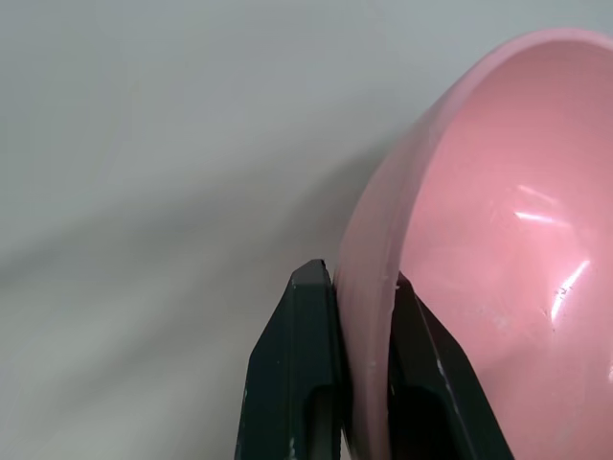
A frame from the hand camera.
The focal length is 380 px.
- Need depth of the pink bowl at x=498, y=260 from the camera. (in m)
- 0.138 m.
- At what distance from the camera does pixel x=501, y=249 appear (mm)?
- 139 mm.
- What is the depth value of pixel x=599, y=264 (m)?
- 0.148 m.
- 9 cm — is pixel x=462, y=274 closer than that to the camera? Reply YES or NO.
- NO.
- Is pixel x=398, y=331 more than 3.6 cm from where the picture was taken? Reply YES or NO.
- YES.
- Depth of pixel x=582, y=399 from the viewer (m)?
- 0.146 m.
